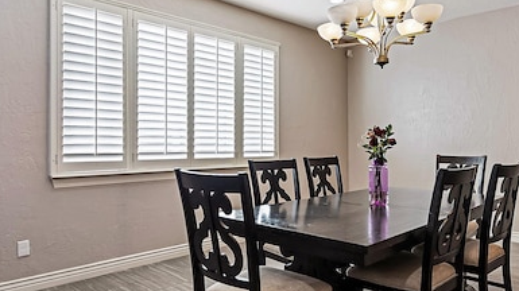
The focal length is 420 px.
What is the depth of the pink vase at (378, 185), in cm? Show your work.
Edges: (378, 164), (378, 206)
Actual span ≈ 28.0 cm
Span in pixels = 206 - 164 = 42 px
Depth = focal length × actual span / span in pixels = 420 × 28.0 / 42 = 280.0 cm
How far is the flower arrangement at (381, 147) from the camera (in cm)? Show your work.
Edges: (379, 125), (379, 165)
Actual span ≈ 26.7 cm
Span in pixels = 165 - 125 = 40 px
Depth = focal length × actual span / span in pixels = 420 × 26.7 / 40 = 280.4 cm
